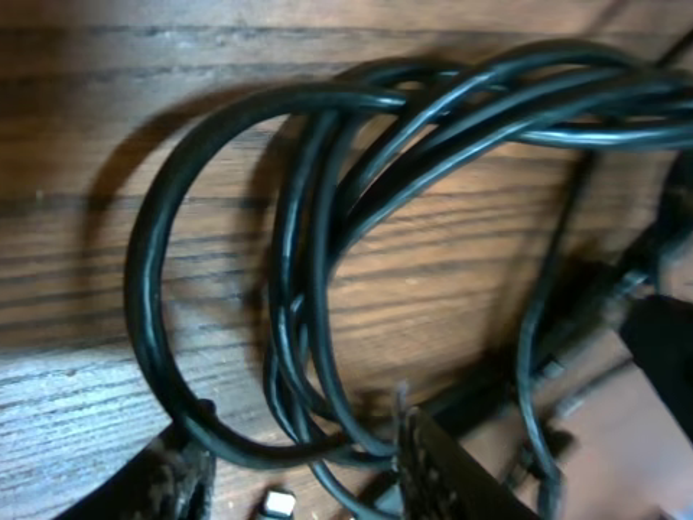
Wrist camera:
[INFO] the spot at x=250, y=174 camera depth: 3.6 inches
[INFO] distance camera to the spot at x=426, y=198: 4.7 inches
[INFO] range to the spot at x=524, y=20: 4.4 inches
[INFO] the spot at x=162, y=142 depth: 3.1 inches
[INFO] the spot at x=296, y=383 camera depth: 4.4 inches
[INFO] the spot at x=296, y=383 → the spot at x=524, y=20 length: 3.9 inches
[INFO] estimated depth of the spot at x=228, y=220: 3.7 inches
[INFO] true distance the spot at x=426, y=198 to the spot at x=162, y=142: 2.6 inches
